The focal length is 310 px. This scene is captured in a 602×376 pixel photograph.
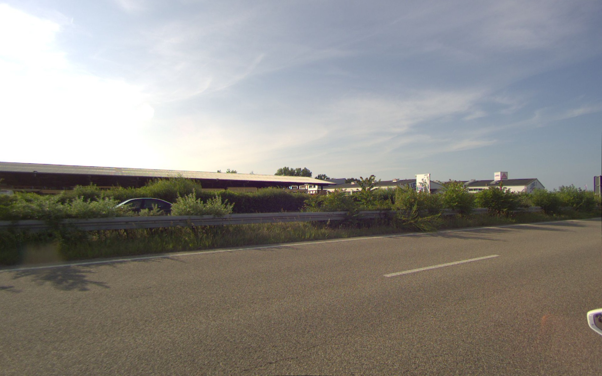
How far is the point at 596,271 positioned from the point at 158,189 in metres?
28.2

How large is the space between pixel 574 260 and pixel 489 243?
2324mm

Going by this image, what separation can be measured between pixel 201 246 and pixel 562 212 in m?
24.0

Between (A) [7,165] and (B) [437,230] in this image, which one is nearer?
(B) [437,230]

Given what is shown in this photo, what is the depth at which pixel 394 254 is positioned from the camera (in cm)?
743

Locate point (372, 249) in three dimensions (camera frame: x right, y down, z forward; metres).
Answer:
(1.79, 1.47, 7.95)

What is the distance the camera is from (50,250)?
6465mm

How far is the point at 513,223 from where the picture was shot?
1533 cm

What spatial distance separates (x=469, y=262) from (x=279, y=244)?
15.0ft

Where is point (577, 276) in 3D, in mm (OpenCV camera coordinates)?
(4977, 1512, 5604)

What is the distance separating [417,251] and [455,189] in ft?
30.3

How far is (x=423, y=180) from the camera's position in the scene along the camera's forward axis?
6520 cm

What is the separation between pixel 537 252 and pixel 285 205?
28.4 metres

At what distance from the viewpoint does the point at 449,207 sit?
15673 millimetres

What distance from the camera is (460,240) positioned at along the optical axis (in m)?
9.73

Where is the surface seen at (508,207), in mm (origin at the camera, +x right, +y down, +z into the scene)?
(12398, 1023, 18624)

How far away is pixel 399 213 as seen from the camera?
13.3 meters

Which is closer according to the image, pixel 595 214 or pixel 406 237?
pixel 406 237

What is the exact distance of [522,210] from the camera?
1740 centimetres

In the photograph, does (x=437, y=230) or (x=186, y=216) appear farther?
(x=437, y=230)

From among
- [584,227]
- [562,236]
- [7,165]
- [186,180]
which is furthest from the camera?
[7,165]

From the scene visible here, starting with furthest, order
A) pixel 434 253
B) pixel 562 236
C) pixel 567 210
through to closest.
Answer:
1. pixel 567 210
2. pixel 562 236
3. pixel 434 253

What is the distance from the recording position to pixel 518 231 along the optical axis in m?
12.1
